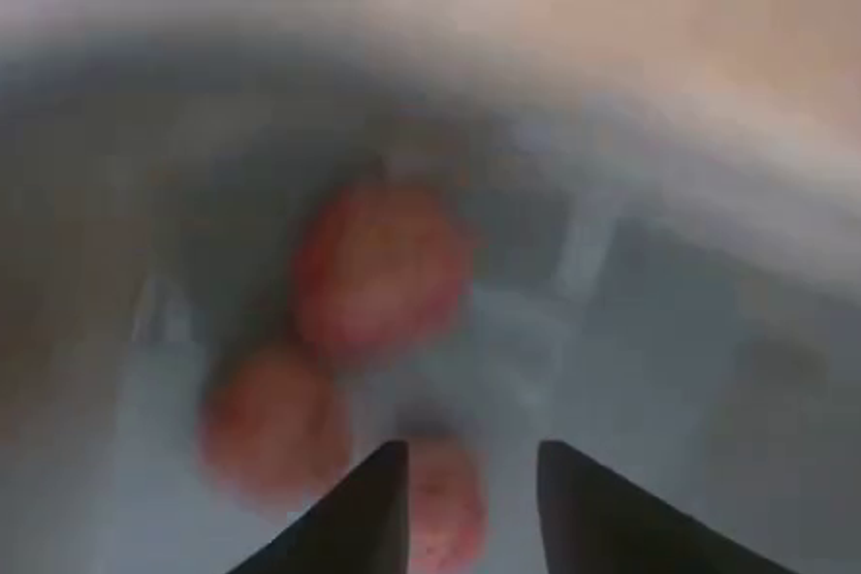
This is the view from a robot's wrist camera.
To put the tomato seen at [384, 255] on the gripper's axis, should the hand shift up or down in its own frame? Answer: up
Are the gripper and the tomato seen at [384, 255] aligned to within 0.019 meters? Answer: nope
